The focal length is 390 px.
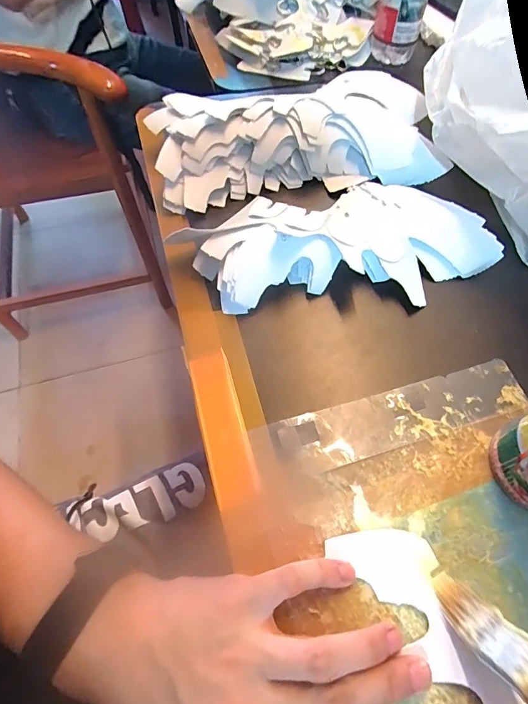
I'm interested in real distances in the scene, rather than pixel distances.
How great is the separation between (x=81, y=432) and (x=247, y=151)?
921 mm

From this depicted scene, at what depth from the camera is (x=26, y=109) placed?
847 millimetres

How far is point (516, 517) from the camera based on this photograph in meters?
0.247

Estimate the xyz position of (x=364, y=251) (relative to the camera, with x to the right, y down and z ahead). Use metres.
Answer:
(0.088, -0.087, 0.330)

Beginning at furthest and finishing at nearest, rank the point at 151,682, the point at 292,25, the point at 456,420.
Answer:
the point at 292,25
the point at 456,420
the point at 151,682

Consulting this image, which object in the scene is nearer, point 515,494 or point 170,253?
point 515,494

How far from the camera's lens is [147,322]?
120.8cm

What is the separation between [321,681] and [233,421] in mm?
155

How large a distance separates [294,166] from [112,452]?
89.9 centimetres

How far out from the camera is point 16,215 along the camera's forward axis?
1.426 m

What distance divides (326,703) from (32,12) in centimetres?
101.6

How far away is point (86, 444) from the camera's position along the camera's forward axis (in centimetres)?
107.7

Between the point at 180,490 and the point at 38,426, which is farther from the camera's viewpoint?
the point at 38,426

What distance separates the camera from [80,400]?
1125 mm

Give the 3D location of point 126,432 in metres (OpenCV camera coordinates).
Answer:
(-0.349, 0.209, 1.070)

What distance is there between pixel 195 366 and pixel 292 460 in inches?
4.15

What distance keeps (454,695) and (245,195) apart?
418 mm

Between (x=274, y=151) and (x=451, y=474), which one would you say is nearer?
(x=451, y=474)

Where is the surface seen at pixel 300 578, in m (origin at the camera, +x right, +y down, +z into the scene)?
(0.021, 0.124, 0.217)

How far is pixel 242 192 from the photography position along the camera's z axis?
40.7 centimetres

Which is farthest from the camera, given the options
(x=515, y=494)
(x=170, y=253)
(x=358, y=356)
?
(x=170, y=253)

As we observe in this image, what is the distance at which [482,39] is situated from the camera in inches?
11.95

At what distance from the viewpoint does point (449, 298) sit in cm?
34.2
